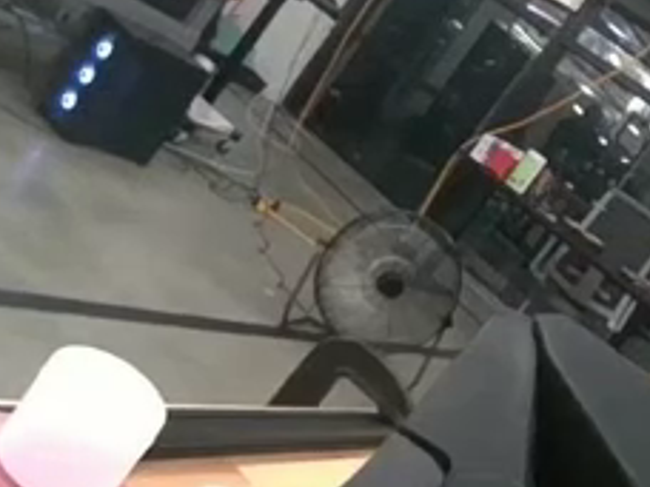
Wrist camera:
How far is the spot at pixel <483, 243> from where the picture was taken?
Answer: Approximately 4.29 m
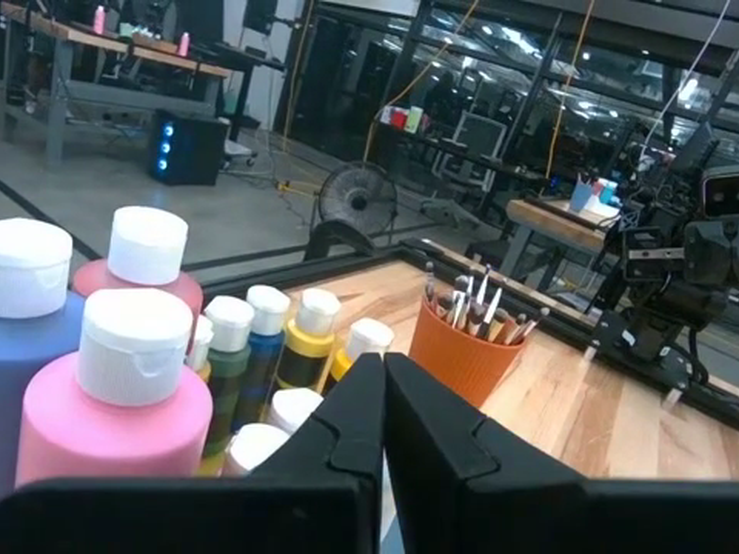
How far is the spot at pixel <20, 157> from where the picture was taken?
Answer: Approximately 2.86 m
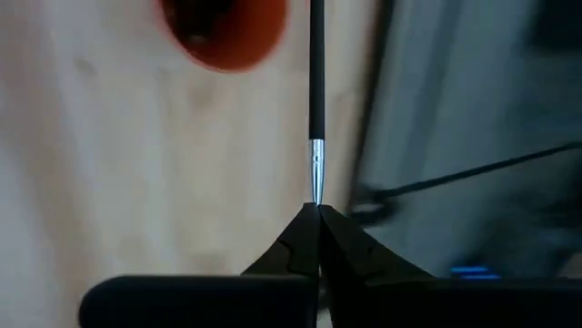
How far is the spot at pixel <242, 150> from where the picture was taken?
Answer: Approximately 0.33 m
